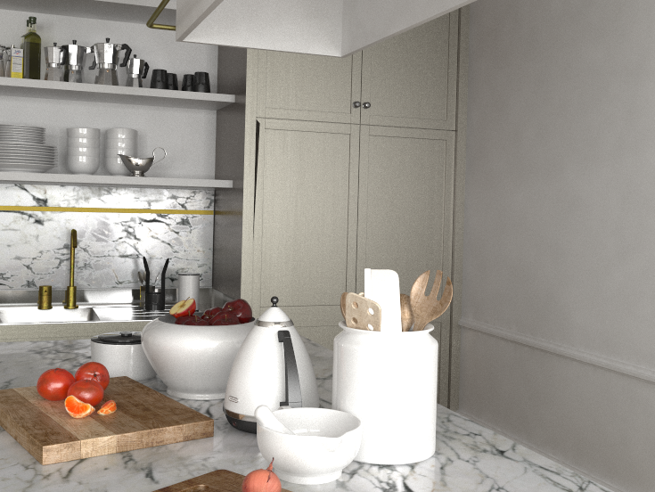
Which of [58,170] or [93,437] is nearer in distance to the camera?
[93,437]

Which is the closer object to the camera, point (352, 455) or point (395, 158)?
point (352, 455)

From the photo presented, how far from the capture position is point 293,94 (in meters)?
3.35

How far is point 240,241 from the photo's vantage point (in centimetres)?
330

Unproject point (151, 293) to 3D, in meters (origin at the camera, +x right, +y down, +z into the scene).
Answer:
(-0.78, 0.21, 3.50)

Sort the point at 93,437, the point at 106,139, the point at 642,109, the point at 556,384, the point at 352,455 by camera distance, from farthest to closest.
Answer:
the point at 106,139, the point at 556,384, the point at 642,109, the point at 93,437, the point at 352,455

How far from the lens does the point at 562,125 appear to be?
2.97 meters

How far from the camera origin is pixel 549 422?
10.0ft

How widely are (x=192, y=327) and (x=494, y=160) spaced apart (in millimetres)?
2136

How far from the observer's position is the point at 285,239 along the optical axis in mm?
3372

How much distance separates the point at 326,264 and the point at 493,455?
2159mm

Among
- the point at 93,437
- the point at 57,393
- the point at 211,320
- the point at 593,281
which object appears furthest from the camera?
the point at 593,281

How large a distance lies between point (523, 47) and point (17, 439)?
2558mm

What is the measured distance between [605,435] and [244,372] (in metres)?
1.81

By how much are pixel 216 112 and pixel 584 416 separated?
82.5 inches

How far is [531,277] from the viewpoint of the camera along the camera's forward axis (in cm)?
316

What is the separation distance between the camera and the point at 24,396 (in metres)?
1.51

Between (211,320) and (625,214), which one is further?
(625,214)

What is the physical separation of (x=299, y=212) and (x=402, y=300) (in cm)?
203

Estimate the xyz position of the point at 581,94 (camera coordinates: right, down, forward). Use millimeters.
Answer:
(931, -554, 2868)

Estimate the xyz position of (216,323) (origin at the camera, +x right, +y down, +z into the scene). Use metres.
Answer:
(-0.23, 0.16, 1.63)

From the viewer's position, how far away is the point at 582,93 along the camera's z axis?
2.86 metres

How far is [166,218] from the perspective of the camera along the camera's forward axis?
3674 millimetres
